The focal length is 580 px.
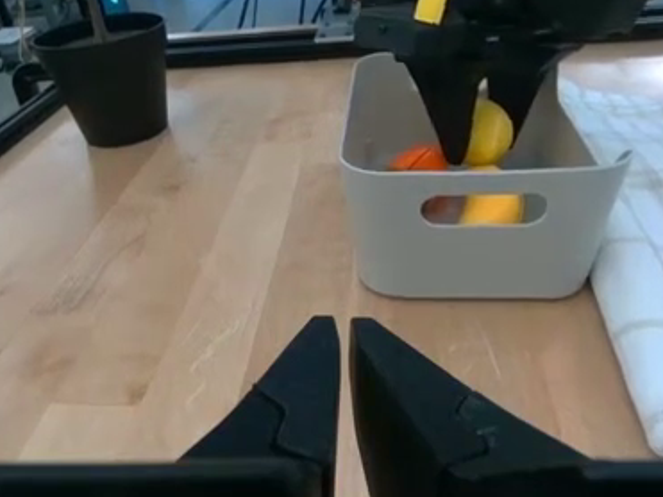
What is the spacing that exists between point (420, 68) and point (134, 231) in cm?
22.5

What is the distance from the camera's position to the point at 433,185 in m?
0.274

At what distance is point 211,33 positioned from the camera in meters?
0.788

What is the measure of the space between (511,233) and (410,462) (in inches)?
9.13

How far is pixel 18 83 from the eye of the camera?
0.682 metres

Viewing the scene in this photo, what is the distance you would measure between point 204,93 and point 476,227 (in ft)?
1.468

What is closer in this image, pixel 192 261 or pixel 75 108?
pixel 192 261

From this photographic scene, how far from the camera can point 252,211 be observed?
0.417 meters

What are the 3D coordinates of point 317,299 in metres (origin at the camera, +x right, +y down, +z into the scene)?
(-0.009, 0.029, 0.330)

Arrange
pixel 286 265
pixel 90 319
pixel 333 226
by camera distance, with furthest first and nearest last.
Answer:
pixel 333 226
pixel 286 265
pixel 90 319

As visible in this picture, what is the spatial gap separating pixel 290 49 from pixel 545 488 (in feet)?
2.378

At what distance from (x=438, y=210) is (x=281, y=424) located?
0.875ft

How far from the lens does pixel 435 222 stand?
321 millimetres

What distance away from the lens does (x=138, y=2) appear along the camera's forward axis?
4139mm

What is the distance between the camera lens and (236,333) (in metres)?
0.311

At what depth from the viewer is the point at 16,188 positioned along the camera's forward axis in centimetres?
48.2

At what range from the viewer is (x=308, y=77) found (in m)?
0.661

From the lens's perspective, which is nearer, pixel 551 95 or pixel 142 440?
pixel 142 440

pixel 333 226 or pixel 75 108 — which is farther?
pixel 75 108

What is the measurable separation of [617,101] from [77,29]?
48.8 cm

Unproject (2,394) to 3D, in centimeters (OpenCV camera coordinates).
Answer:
(-16.8, 7.4, 28.3)

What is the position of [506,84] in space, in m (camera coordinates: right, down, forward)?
(0.112, -0.105, 0.379)

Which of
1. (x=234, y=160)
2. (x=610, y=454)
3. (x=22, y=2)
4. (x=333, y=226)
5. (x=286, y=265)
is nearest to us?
(x=610, y=454)
